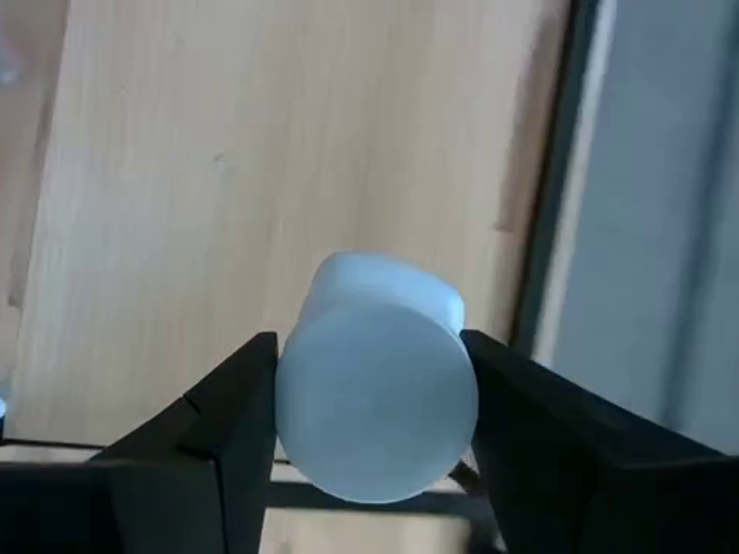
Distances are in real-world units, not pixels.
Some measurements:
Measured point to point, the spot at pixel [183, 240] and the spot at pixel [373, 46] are 11.9 cm apart.
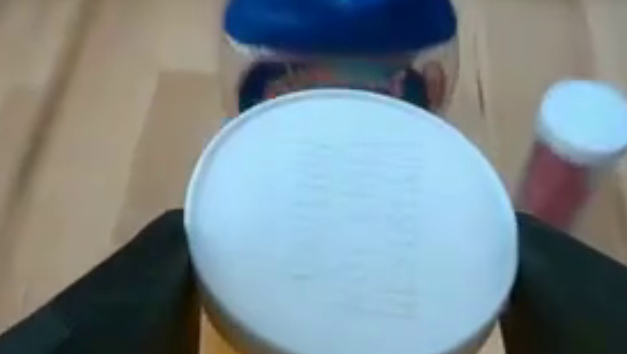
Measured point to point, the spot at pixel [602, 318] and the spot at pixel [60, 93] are 25.0 cm apart.
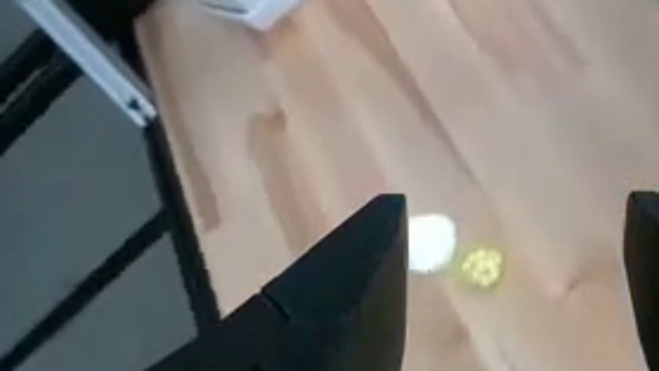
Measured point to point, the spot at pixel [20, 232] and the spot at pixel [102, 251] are 41.9 cm apart.
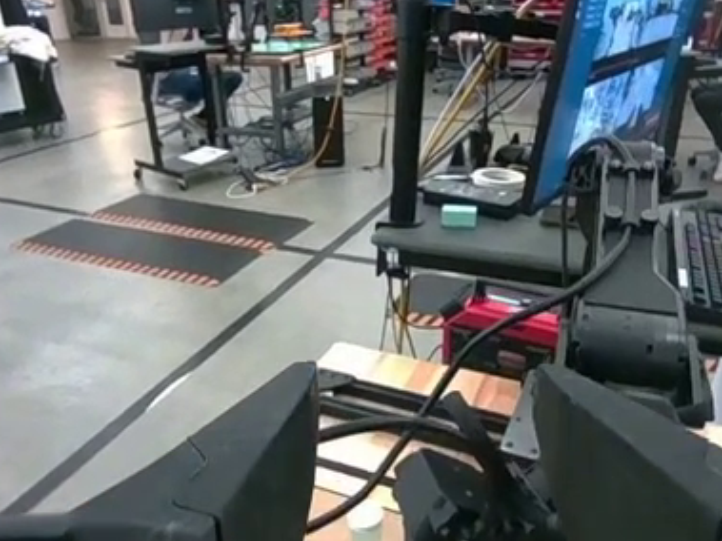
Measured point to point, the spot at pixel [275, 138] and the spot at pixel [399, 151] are 368.0 cm apart.
